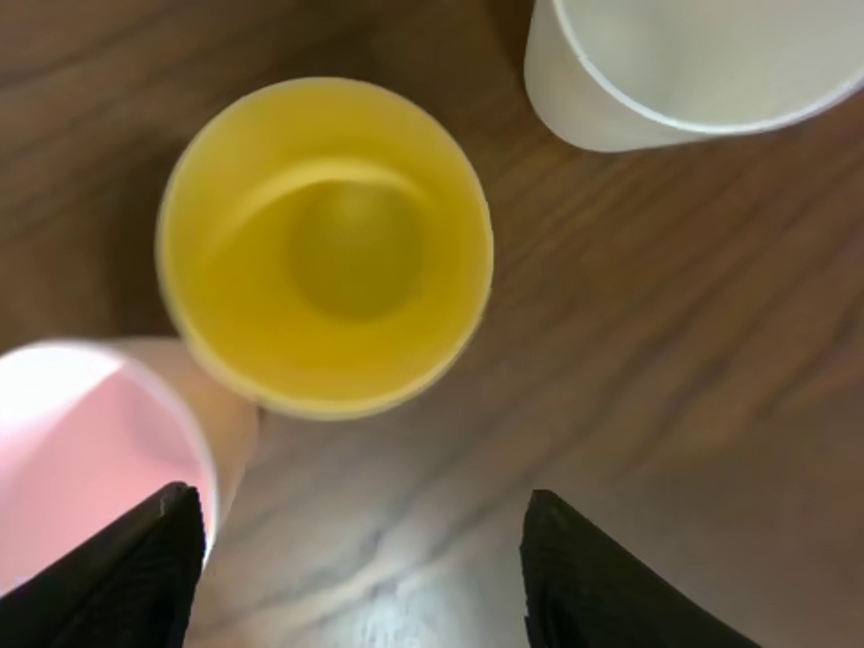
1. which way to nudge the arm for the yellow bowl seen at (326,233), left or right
The answer is left.
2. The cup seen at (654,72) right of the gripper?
Yep.
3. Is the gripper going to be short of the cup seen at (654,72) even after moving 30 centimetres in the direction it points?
Nope.
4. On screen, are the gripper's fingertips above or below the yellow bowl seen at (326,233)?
In the photo, the gripper's fingertips are below the yellow bowl seen at (326,233).
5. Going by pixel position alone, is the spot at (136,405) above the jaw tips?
Yep.
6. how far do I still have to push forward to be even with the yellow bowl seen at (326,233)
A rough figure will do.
5 inches forward.
